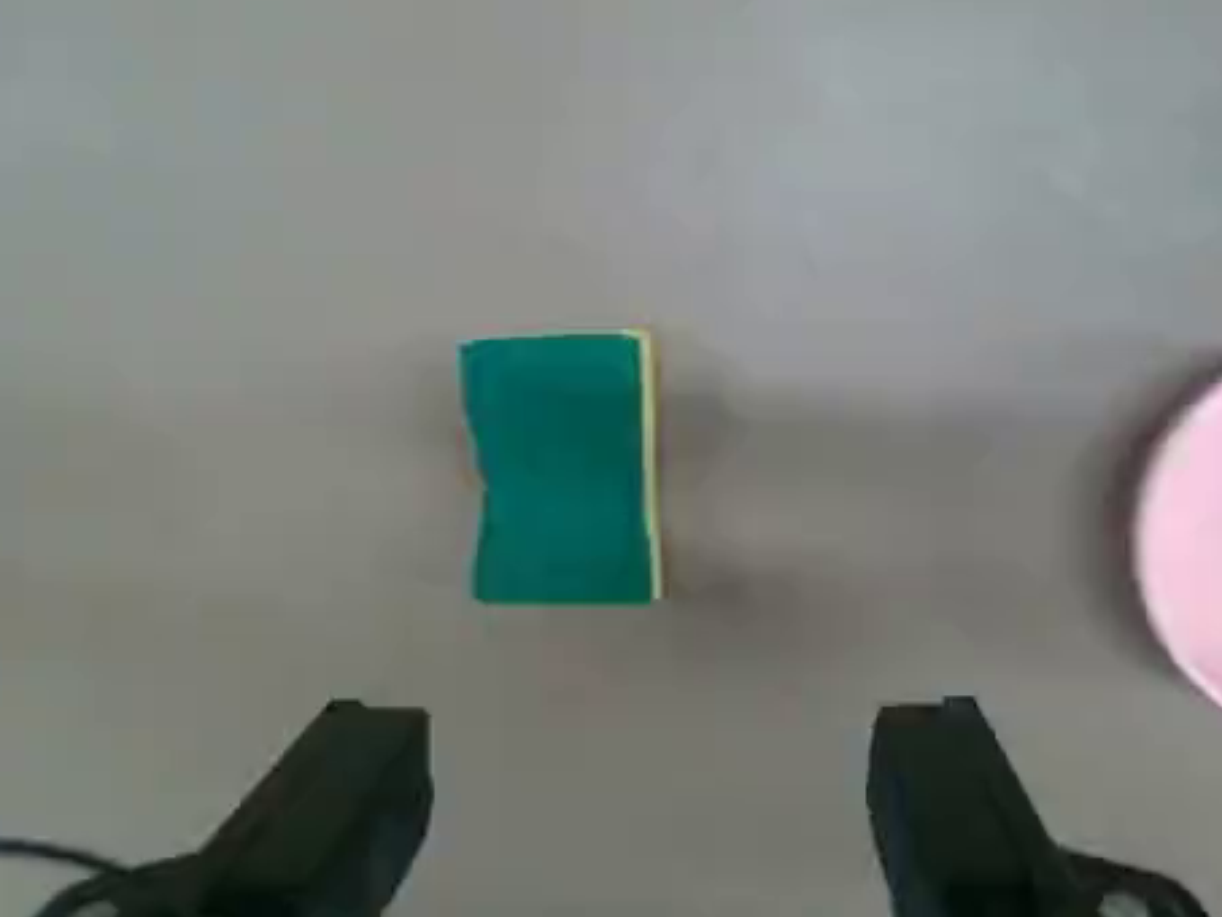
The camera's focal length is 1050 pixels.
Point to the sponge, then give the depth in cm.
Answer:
(559, 467), 38.9 centimeters
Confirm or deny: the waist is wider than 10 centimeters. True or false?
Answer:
No waist in view, so I can't say.
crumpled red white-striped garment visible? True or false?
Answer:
false
